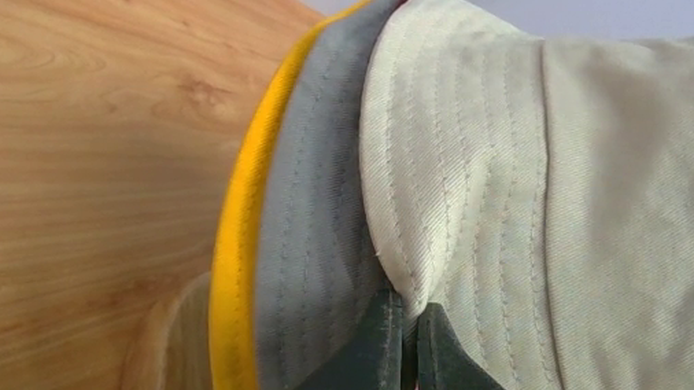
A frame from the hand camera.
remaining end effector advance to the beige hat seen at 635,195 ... 3.2cm
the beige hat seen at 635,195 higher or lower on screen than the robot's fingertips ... Higher
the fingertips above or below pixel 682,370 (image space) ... Above
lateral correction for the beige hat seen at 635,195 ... Right
